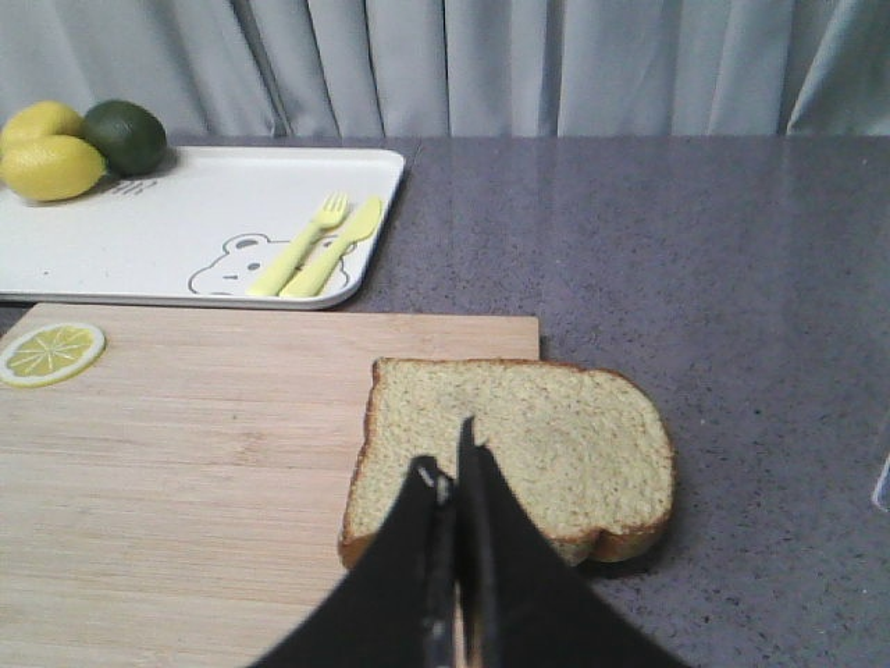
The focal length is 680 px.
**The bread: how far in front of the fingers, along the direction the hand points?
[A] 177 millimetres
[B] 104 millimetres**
A

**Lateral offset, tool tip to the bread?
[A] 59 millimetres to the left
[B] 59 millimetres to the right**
B

